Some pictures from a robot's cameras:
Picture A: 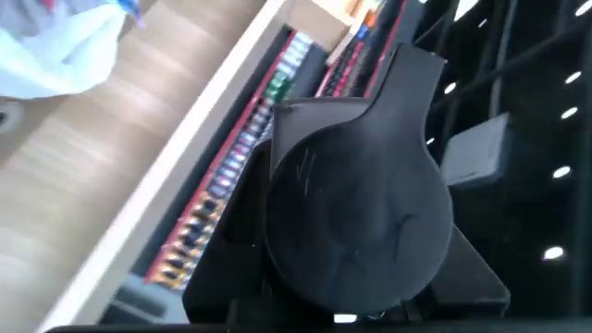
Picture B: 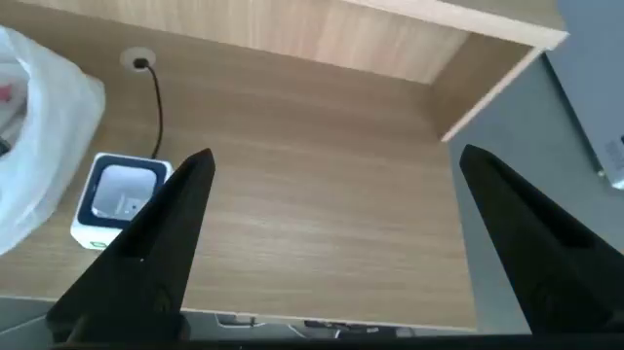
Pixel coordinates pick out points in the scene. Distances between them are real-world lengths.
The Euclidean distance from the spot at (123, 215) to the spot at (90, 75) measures 0.27 m.
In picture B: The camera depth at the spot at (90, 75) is 0.50 m.
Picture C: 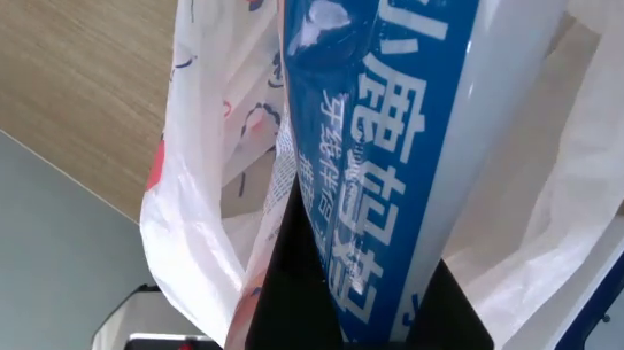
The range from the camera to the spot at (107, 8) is 0.29 m.
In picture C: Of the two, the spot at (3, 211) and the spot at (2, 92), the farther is the spot at (3, 211).
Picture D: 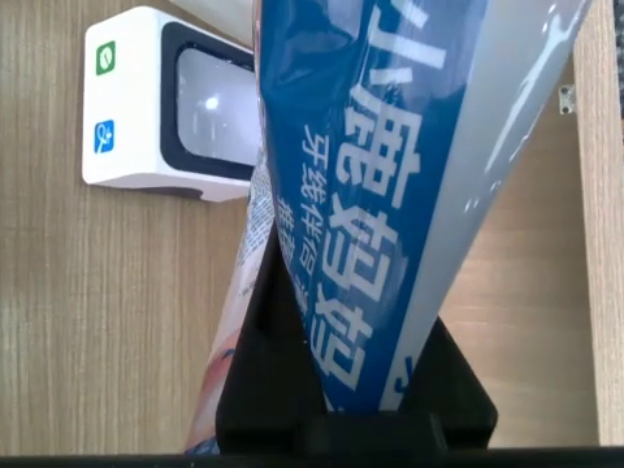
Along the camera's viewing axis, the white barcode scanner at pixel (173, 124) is 0.24 m out.
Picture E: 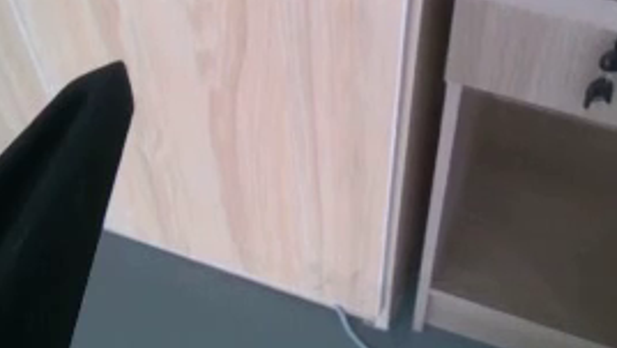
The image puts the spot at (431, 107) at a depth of 0.77 m.
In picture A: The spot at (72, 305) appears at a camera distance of 0.32 m.
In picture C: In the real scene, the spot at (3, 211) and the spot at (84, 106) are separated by 0.97 m, point to point.
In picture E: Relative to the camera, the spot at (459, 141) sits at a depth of 0.79 m.
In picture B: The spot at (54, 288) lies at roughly 0.37 m from the camera.
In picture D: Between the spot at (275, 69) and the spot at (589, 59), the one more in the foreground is the spot at (275, 69).
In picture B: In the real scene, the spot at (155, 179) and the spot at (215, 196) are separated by 0.09 m, point to point.
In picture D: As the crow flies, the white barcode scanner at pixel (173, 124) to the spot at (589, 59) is 0.28 m.
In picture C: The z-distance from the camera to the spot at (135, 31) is 0.28 m.
